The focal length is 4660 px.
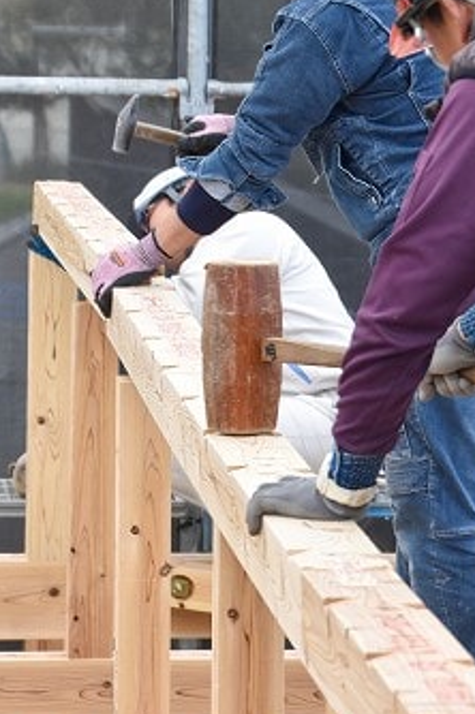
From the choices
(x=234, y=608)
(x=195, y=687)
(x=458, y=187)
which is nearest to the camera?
(x=458, y=187)

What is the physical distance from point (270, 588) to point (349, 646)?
103 cm

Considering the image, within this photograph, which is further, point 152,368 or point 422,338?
point 152,368

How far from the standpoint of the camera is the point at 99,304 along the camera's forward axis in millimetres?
9581

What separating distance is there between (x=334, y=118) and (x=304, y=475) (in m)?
2.78

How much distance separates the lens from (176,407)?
24.7 ft

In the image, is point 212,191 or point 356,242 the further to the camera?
point 356,242

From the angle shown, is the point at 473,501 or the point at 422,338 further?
the point at 473,501

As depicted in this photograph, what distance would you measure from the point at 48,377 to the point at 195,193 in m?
3.75

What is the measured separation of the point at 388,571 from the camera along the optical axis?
5657mm

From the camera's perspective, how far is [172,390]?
25.0 ft

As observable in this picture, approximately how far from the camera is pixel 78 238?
10538 mm

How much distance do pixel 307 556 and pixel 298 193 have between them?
29.7 ft

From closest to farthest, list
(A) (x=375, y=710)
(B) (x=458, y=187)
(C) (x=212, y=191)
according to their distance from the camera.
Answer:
(A) (x=375, y=710)
(B) (x=458, y=187)
(C) (x=212, y=191)

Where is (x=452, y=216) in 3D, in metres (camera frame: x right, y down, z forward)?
(0.27, -0.18, 5.83)

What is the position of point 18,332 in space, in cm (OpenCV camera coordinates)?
(-68, -8, 1454)

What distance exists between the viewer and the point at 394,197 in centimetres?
909

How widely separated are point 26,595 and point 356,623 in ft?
24.8

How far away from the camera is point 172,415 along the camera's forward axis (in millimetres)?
7678

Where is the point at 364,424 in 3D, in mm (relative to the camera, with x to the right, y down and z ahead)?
(167, 88, 6101)

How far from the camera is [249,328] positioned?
7013 millimetres

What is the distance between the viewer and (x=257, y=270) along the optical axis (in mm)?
7140

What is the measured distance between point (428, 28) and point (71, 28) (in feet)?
26.4
